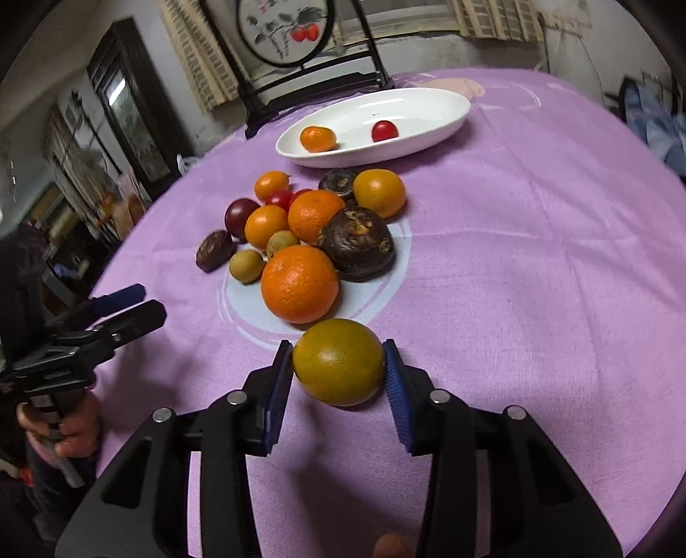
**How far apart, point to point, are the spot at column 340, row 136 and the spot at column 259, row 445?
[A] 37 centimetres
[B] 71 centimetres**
[A]

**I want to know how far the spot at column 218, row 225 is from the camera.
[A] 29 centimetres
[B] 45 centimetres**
[A]

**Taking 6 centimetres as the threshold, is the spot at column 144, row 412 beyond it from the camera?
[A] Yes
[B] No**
[A]

